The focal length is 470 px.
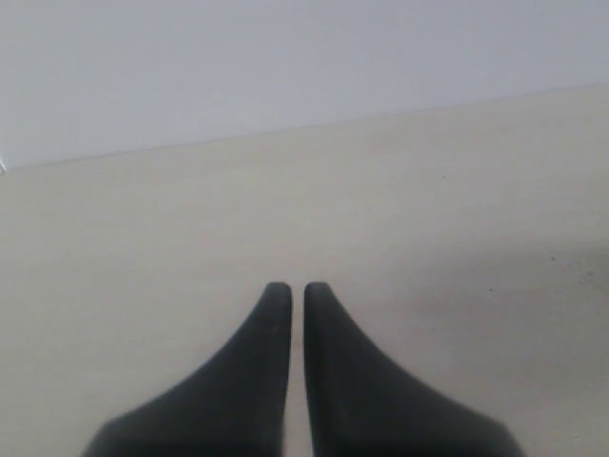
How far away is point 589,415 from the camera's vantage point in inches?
10.62

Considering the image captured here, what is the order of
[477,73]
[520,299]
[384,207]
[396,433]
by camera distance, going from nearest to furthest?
[396,433] < [520,299] < [384,207] < [477,73]

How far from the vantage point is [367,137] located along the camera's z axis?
2.025ft

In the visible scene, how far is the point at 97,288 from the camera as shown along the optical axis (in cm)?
43.4

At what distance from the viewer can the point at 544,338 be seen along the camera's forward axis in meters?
0.318

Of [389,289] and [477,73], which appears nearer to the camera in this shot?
[389,289]

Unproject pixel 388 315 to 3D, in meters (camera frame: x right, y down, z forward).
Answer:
(0.065, 0.082, 0.355)

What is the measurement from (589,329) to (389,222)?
187 mm

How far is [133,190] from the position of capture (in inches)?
23.03

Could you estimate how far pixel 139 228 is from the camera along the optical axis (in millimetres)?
510

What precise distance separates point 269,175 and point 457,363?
1.069 feet

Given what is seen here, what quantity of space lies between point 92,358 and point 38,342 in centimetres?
5.9

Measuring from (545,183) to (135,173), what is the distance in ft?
1.609

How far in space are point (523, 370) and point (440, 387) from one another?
0.179 feet

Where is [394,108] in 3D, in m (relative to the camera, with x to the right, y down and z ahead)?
(0.128, -0.139, 0.655)

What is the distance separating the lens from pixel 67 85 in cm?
61.1

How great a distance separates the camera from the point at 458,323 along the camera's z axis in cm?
33.9

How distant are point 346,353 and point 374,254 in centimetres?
34.4

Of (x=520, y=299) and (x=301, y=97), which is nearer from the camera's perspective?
(x=520, y=299)

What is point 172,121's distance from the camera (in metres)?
0.648

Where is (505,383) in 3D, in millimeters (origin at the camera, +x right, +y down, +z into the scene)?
(126, 109, 295)

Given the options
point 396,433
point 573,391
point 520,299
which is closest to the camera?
point 396,433

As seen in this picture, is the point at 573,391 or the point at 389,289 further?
the point at 389,289
